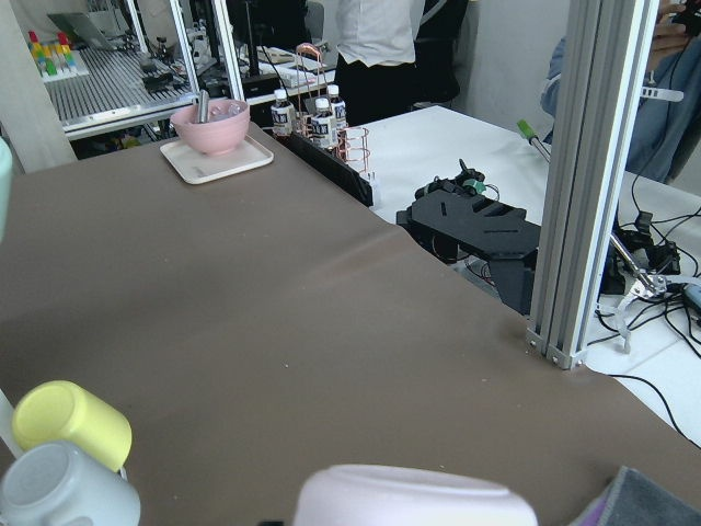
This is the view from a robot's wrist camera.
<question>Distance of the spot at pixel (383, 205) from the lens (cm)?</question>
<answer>Approximately 119.7 centimeters.</answer>
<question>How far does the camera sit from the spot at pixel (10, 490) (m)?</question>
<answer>Its depth is about 0.335 meters.</answer>
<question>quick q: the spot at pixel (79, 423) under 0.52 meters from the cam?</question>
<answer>Yes.</answer>
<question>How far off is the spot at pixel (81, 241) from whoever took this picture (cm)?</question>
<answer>About 97.1 centimeters from the camera.</answer>
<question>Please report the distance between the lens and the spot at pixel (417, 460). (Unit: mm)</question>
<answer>The depth is 506 millimeters.</answer>
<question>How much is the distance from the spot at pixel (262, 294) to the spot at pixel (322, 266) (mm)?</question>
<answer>I'd say 109 millimeters.</answer>
